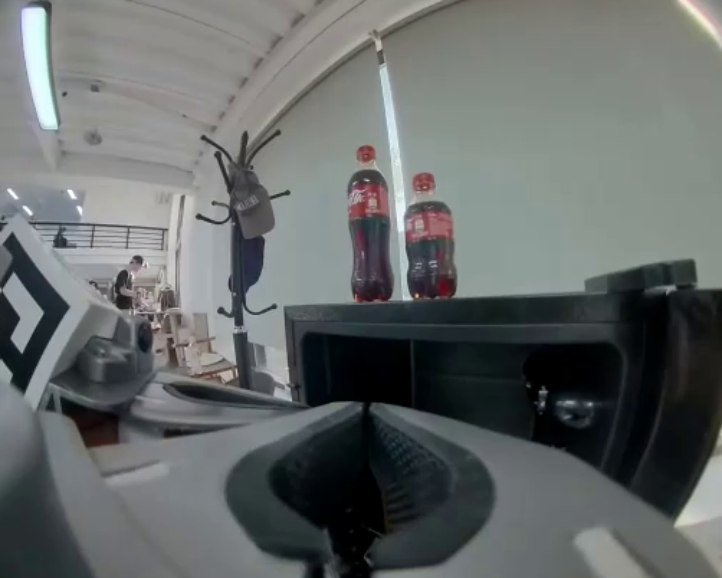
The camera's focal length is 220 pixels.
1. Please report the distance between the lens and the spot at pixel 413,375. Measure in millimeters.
Maybe 498 mm.
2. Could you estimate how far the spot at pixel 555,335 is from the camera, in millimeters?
The camera is 115 mm from the spot at pixel 555,335.
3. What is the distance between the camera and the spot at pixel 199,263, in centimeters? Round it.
I'd estimate 217 cm.
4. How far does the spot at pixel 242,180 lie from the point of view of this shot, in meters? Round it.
Close to 0.61 m.
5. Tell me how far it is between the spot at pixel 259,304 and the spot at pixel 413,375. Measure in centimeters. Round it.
Best guess: 132 cm.
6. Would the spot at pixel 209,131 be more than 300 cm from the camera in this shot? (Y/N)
N
